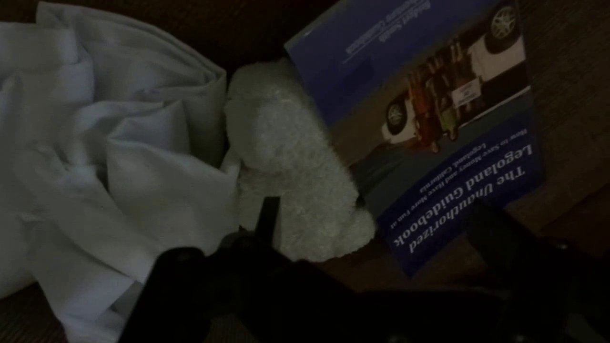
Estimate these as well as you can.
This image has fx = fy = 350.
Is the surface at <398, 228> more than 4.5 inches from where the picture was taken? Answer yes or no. yes
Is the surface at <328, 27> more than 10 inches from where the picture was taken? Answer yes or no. no
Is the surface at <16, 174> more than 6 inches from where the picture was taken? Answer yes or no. yes
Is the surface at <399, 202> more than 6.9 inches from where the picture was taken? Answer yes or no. yes
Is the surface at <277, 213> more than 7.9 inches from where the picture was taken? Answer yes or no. no
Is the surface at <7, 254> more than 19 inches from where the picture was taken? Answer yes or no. no
